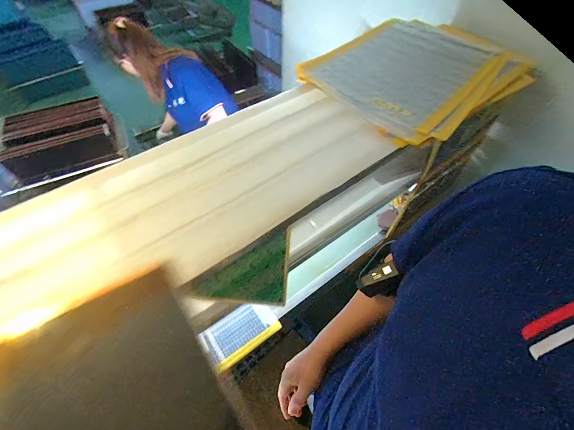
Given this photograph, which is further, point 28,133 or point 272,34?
point 272,34

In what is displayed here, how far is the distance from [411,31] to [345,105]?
1.274ft

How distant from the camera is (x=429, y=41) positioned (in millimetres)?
822

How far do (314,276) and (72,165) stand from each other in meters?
1.48

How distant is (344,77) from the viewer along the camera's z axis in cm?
73.3

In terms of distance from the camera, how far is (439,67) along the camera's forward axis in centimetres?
80.3

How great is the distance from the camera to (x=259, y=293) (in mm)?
641

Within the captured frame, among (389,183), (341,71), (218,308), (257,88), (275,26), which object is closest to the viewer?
(218,308)

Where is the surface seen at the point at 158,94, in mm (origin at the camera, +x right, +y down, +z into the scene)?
(-570, -535, 1306)

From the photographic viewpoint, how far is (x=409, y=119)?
640 mm

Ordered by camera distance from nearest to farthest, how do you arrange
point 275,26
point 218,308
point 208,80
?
point 218,308
point 208,80
point 275,26

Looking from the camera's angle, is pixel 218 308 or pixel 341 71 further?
pixel 341 71

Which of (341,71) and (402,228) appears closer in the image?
(341,71)

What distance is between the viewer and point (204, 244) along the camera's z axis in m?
0.48

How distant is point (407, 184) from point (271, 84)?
165.4 centimetres

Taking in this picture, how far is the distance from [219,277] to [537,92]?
101.0cm

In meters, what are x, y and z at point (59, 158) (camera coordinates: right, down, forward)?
(-1.219, -0.302, 1.574)

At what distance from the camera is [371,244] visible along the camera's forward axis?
1.07 meters

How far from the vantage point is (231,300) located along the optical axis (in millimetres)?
628

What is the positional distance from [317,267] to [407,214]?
36.8 centimetres

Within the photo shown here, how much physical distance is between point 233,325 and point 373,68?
81.4 cm

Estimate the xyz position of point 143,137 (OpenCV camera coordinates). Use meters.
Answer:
(-1.033, -0.561, 2.123)

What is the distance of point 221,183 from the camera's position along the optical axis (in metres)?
0.58
